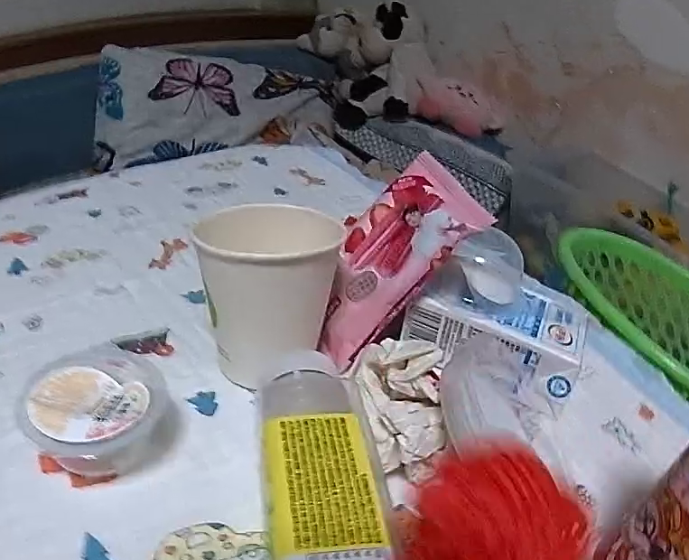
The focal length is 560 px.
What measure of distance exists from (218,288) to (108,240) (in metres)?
0.218

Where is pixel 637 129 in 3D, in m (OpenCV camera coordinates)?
(0.643, -0.353, 1.055)

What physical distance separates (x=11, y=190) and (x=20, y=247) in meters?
0.844

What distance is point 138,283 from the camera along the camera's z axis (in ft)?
1.223

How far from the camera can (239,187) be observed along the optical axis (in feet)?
1.802

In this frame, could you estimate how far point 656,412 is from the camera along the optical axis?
326 millimetres

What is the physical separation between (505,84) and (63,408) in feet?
4.406

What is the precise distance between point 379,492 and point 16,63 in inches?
60.37

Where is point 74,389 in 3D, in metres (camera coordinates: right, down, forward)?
(-0.123, 0.048, 0.229)

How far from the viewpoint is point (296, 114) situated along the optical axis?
1337 millimetres

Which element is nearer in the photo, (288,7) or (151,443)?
(151,443)

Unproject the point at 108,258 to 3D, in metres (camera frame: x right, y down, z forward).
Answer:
(-0.177, -0.021, 0.400)

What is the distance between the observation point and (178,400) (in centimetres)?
27.5

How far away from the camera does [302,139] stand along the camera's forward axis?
1.272 metres

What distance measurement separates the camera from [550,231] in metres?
0.989

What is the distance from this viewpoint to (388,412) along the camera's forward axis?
0.801 feet

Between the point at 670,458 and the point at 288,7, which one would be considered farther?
the point at 288,7

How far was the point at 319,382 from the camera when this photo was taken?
8.94 inches

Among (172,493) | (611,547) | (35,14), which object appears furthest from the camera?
(35,14)

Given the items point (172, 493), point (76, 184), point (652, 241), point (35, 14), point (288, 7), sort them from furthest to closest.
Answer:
point (288, 7), point (35, 14), point (652, 241), point (76, 184), point (172, 493)

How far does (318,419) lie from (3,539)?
14.6cm

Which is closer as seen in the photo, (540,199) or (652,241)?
(652,241)

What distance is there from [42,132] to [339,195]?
2.927 feet
